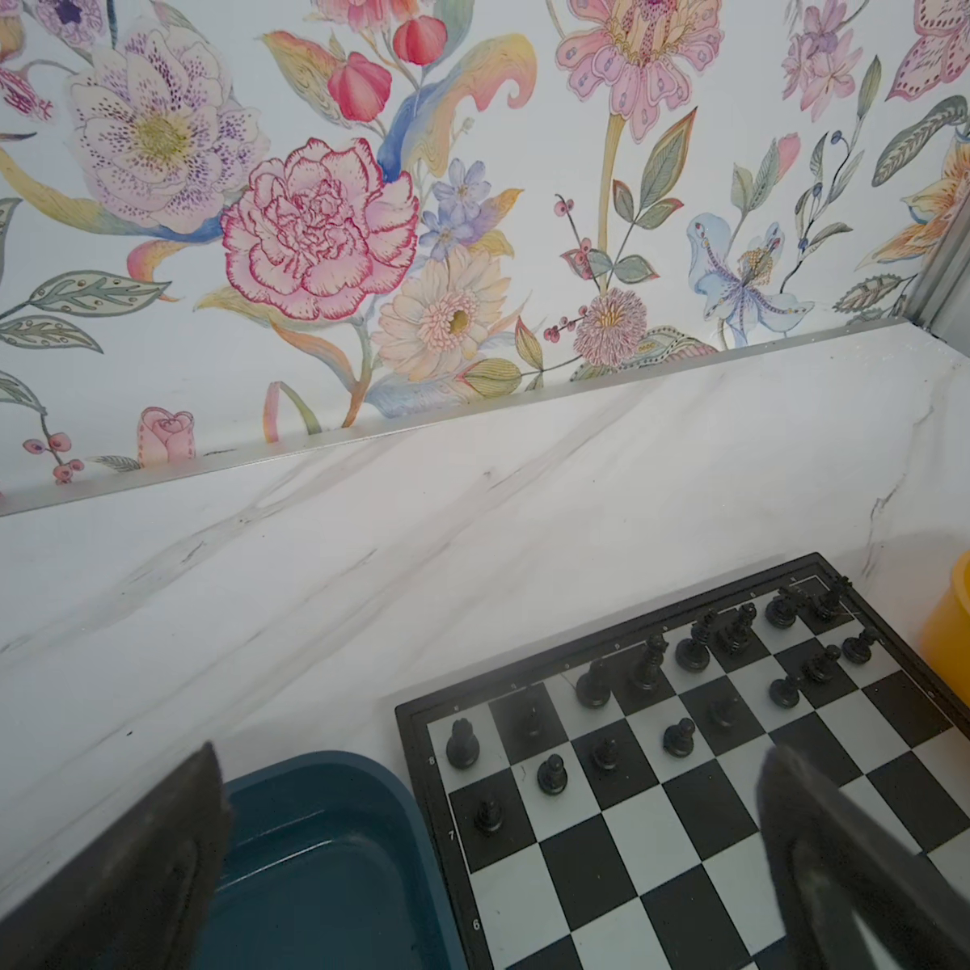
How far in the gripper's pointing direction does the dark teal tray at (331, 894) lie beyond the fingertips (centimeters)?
9

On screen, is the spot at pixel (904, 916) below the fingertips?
Yes

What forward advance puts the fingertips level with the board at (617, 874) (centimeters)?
9

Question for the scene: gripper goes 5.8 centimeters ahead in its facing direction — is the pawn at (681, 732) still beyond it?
Yes

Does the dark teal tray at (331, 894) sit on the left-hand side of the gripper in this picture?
Yes

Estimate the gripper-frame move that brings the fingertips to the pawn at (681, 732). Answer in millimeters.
right: 103, then down: 158, then forward: 138

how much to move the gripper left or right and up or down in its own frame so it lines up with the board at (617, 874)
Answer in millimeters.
right: 61, then down: 190

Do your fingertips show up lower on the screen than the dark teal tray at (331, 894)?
No

